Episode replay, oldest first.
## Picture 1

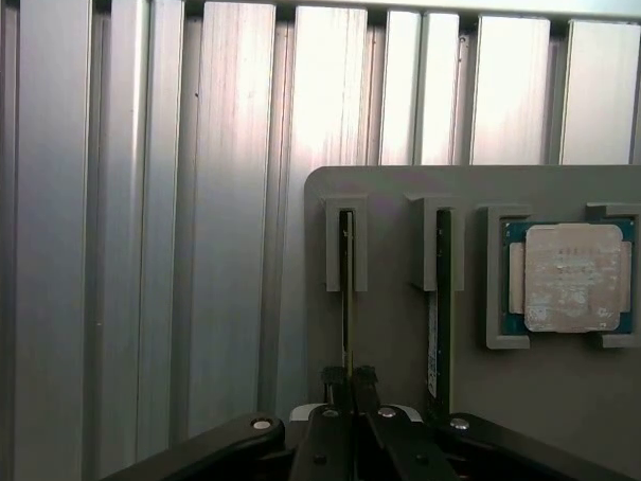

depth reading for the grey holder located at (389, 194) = 0.176 metres
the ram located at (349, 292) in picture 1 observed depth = 0.156 metres
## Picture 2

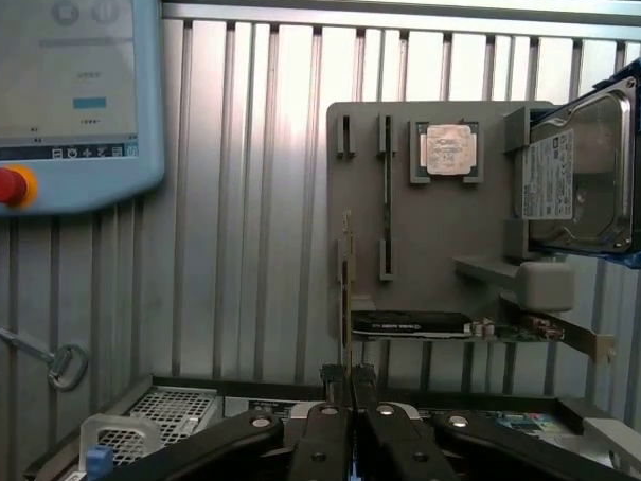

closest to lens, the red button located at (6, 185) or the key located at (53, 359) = the red button
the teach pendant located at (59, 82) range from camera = 0.358 metres
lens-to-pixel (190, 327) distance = 0.393 metres
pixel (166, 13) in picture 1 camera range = 0.182 metres
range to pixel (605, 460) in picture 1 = 0.178 metres
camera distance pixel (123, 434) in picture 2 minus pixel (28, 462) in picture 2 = -0.092 metres
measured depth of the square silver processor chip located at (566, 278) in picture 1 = 0.163 metres
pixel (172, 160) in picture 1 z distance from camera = 0.184 metres
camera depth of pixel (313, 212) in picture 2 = 0.387 metres
